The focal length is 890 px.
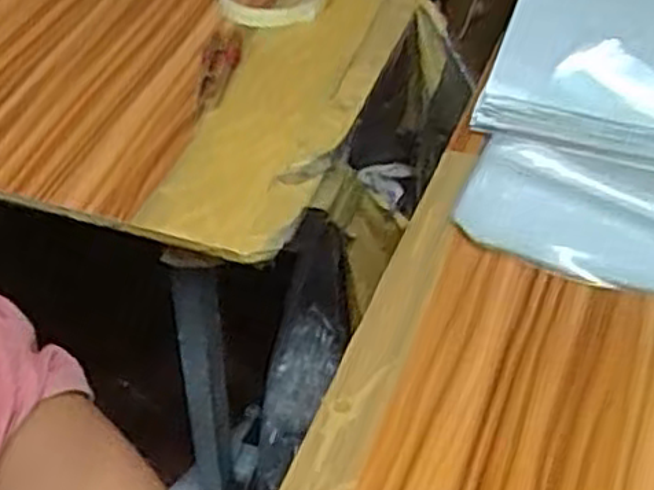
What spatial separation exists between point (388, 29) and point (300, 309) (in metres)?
0.232

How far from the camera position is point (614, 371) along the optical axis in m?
0.453

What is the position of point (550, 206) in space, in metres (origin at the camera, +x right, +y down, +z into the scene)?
(0.139, -0.022, 0.580)

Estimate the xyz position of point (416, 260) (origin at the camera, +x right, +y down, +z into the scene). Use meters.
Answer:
(0.051, 0.010, 0.516)

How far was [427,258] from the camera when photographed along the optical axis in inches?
20.35

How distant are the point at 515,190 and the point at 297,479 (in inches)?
10.57

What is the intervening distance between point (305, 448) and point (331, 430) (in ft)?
0.051

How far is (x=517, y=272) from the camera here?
505 millimetres

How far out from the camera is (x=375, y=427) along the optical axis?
16.76 inches

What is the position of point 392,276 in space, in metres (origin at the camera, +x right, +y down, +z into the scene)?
(0.036, 0.019, 0.501)

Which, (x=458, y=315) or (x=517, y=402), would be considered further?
(x=458, y=315)

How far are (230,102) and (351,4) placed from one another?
18.0 cm

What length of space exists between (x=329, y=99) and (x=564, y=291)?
224 mm

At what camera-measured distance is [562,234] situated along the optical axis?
589mm

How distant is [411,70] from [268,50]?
6.23 inches

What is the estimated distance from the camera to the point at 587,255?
590 mm

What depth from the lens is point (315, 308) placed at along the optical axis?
0.659 metres

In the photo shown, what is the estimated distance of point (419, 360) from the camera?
459 mm

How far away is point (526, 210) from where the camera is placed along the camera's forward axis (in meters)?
0.592
